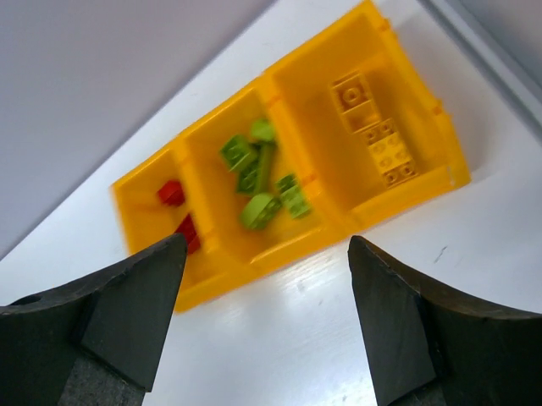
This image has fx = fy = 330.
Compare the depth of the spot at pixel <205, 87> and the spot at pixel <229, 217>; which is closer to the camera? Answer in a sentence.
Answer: The spot at pixel <229, 217> is closest.
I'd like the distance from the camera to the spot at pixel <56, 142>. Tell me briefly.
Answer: Close to 46.8 centimeters.
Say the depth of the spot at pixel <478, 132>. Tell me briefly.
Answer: Depth: 30.6 centimeters.
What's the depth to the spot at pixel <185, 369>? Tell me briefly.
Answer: Somewhere near 43.5 centimeters.
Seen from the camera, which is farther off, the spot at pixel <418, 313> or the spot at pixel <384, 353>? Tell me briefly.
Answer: The spot at pixel <384, 353>.
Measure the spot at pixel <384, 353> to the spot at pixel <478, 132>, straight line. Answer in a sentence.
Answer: The distance is about 28.0 centimeters.
